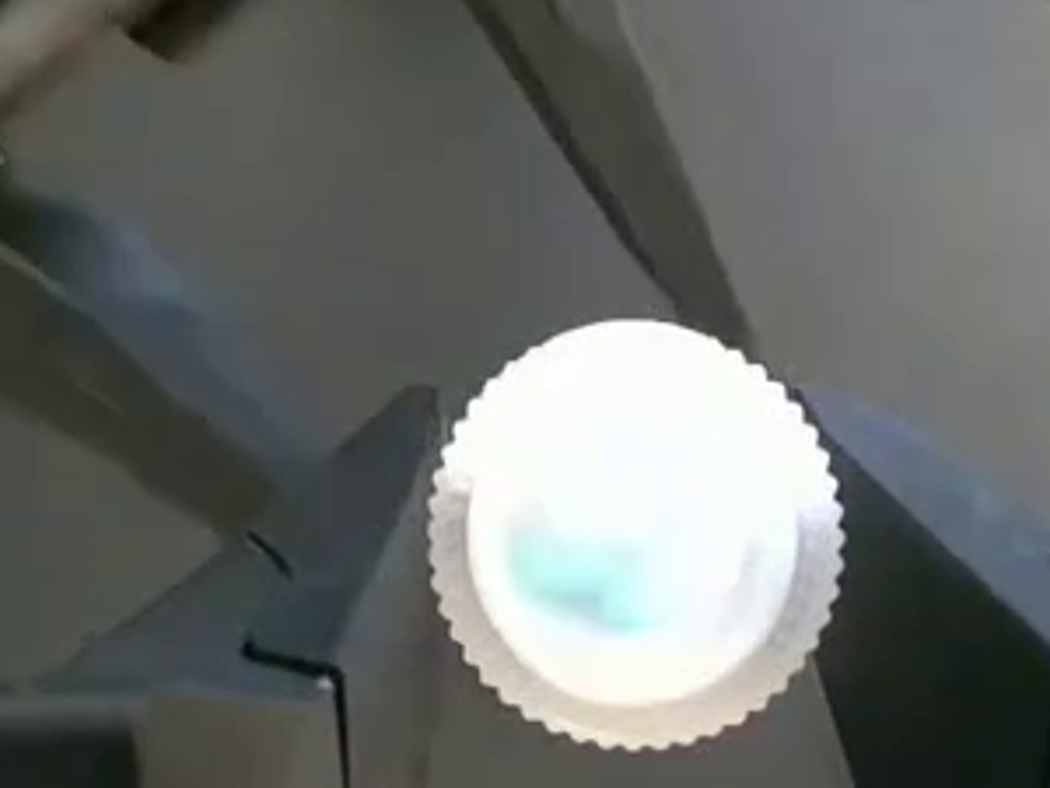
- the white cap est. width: 3 cm
